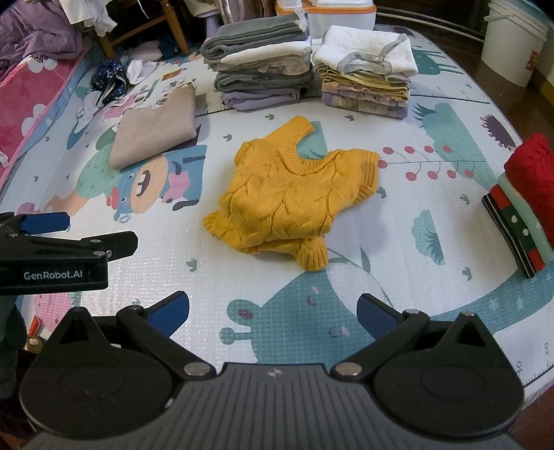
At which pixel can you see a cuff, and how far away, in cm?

(312, 254), 37 cm

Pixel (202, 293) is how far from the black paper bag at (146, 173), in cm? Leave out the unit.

Not visible.

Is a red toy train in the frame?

No.

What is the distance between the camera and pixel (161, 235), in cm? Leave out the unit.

48

